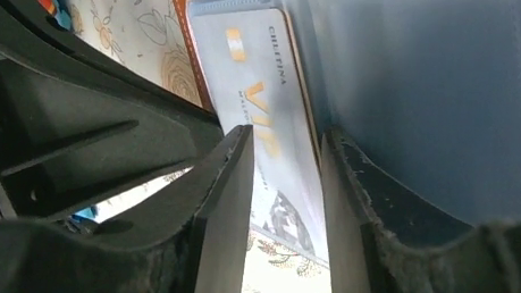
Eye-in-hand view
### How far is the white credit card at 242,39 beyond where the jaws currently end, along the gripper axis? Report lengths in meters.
0.030 meters along the approach axis.

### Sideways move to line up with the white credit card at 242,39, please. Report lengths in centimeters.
Probably 1.4 centimeters to the left.

